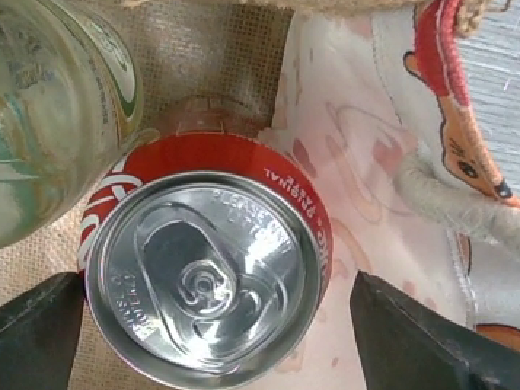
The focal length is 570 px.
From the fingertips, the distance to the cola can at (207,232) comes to 3 centimetres.
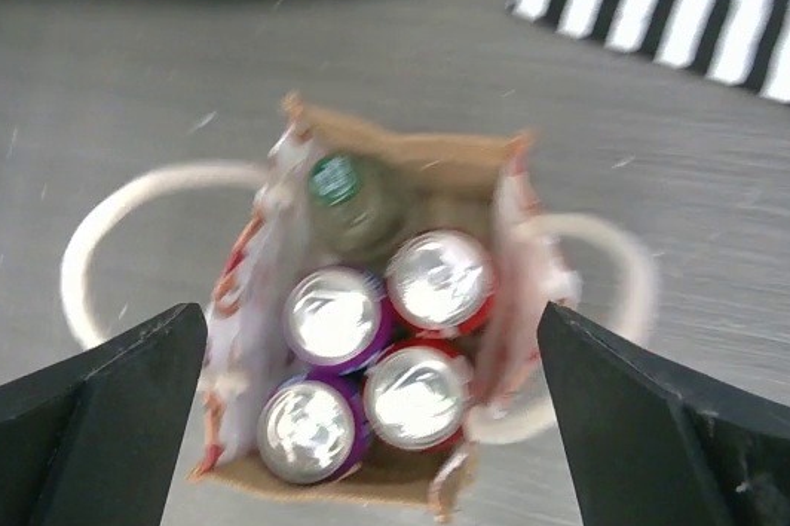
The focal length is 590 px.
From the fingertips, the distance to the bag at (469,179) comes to 22 centimetres.
